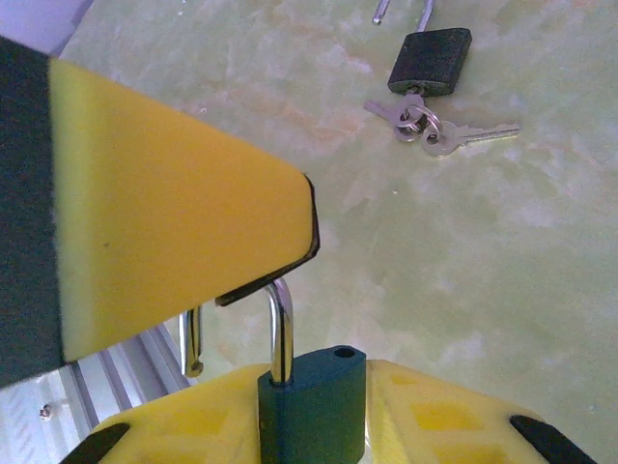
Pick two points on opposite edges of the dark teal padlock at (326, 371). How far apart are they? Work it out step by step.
True size ≈ 2.1 cm
Edge pixels: (268, 371), (365, 371)
Size in pixels = 365 − 268 = 97 px
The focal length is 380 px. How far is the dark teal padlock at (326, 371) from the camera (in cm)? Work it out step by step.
Distance = focal length × true size ÷ size in pixels = 380 × 2.1 ÷ 97 = 8.2 cm
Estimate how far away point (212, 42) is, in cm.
28.5
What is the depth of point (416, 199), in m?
0.170
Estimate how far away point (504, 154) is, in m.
0.156
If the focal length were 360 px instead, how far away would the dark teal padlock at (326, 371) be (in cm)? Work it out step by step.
Distance = focal length × true size ÷ size in pixels = 360 × 2.1 ÷ 97 = 7.8 cm
